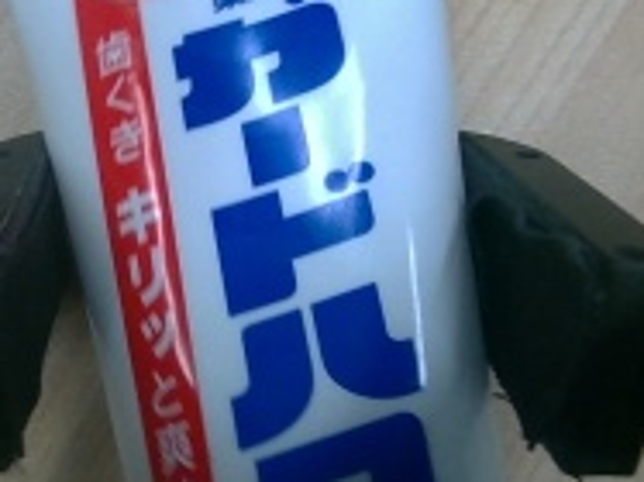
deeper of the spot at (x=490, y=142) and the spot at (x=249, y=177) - the spot at (x=490, y=142)
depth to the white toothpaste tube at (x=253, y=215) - 7.8 centimetres
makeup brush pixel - makeup brush not visible
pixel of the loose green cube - loose green cube not visible
